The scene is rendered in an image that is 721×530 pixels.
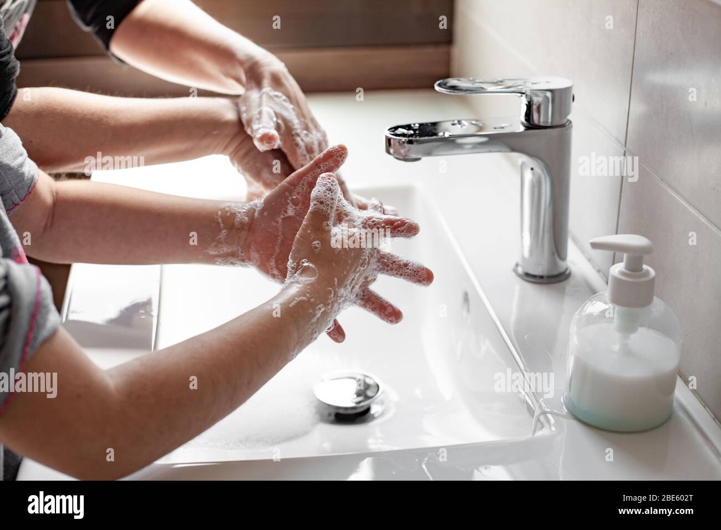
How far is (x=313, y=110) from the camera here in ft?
4.56

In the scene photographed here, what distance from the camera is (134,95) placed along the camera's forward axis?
4.82 ft

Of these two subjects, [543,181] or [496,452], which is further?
[543,181]

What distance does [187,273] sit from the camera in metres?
0.99

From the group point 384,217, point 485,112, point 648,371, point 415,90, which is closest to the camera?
point 648,371

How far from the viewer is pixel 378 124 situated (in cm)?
132

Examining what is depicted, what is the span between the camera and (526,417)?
681 millimetres

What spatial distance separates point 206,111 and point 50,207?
241 millimetres

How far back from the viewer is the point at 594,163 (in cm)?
85

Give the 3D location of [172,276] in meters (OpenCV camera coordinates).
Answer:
(-0.24, 0.01, 0.96)

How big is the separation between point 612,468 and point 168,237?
517 mm

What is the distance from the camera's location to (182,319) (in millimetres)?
925

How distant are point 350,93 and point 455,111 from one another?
0.81 feet

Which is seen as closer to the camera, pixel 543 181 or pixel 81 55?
pixel 543 181

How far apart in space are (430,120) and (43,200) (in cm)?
69

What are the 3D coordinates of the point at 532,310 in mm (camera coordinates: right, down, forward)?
(182, 49, 803)

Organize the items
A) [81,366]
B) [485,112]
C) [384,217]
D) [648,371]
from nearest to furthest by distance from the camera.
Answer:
[81,366] < [648,371] < [384,217] < [485,112]

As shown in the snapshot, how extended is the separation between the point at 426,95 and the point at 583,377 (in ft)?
3.10

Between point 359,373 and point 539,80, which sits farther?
point 359,373

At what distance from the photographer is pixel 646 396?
23.4 inches

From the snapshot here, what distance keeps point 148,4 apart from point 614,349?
76cm

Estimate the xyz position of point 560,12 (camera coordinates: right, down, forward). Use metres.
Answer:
(0.24, -0.30, 0.91)

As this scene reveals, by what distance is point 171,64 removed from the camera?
3.36 ft
